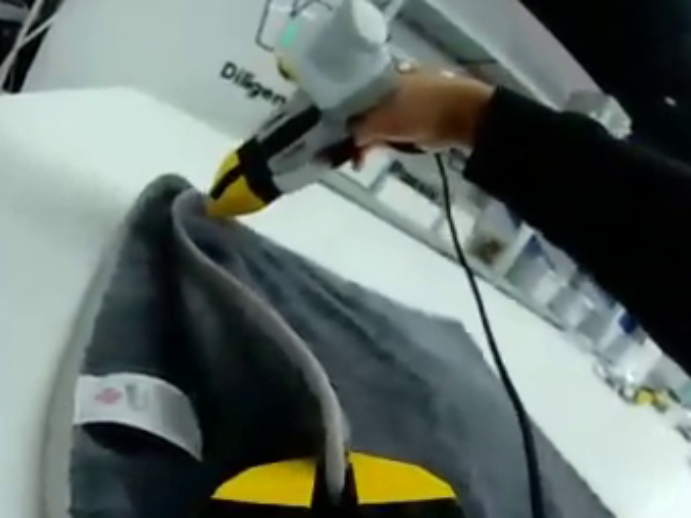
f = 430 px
Estimate the true distance between the spot at pixel x=343, y=17 and the spot at pixel x=184, y=327. Use cm. Number only.
=> 20.4
whether the spot at pixel x=343, y=17 is farther from the viewer than the spot at pixel x=70, y=64
Write 1 for yes and 0 for no.
=> 0
What distance is the spot at pixel x=186, y=323 from the camera at in cm? Number only.
=> 18.4
Which one's nearer, the spot at pixel x=553, y=306 or the spot at pixel x=184, y=327?
=> spot at pixel x=184, y=327
Is it the case that the spot at pixel x=539, y=419 is closer to the camera than the spot at pixel x=445, y=92? Write 1 for yes and 0 for no.
=> 0
